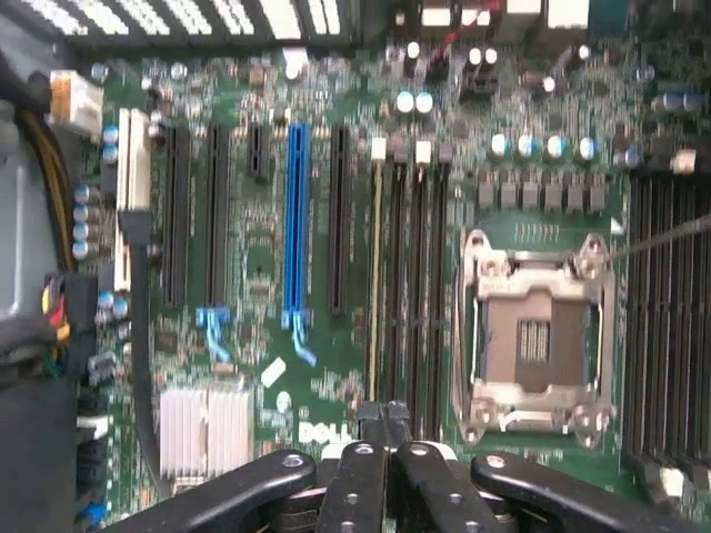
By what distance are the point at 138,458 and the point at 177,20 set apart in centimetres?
21.5

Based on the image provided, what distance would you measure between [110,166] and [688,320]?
0.957 feet

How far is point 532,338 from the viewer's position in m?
0.209

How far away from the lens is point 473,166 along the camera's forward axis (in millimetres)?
213

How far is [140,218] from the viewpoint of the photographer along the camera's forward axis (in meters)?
0.203

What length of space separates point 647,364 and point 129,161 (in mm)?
266

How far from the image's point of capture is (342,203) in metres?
0.208

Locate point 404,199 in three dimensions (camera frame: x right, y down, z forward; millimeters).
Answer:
(25, -35, 212)

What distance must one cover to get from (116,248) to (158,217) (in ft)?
0.087

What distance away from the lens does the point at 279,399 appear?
21.8cm

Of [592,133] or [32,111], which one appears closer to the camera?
[32,111]

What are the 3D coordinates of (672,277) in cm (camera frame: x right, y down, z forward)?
(15.2, 0.2, 20.6)

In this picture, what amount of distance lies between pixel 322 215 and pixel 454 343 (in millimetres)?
90

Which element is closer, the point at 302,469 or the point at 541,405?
the point at 302,469

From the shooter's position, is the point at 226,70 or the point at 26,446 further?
the point at 226,70

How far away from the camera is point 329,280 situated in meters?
0.212

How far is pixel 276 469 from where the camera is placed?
94 millimetres

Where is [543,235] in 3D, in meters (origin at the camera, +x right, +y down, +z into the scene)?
(0.092, -0.017, 0.211)

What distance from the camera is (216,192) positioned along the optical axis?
0.212 m

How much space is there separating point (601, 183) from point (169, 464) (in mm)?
250

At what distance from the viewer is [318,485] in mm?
97

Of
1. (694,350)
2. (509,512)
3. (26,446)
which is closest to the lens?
(509,512)

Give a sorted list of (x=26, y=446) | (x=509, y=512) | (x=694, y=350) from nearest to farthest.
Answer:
(x=509, y=512), (x=26, y=446), (x=694, y=350)
